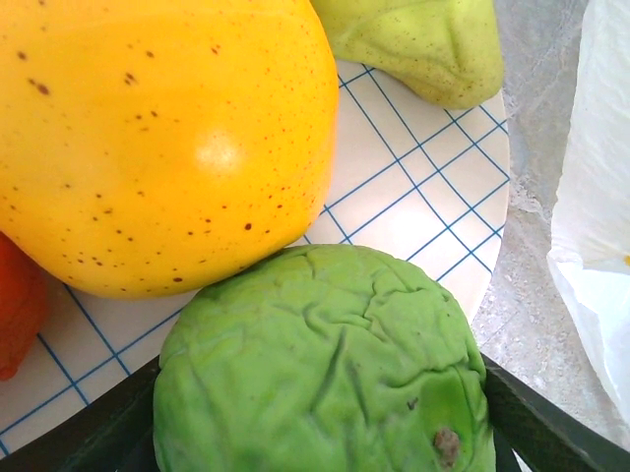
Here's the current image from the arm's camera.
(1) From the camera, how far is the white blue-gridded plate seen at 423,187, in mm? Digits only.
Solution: 149
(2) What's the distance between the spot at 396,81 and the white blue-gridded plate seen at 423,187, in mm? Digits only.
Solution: 44
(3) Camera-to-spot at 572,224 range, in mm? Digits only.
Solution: 174
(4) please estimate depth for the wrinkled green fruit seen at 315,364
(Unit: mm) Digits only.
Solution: 67
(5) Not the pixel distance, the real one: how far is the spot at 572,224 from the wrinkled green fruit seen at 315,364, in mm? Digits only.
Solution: 162
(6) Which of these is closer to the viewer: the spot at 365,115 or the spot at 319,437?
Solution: spot at 319,437
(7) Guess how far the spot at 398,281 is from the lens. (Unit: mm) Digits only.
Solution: 82
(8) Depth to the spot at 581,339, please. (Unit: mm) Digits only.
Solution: 164
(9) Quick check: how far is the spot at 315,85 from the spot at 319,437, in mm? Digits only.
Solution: 59
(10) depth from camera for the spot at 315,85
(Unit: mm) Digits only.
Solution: 68
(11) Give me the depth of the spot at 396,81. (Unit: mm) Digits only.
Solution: 153
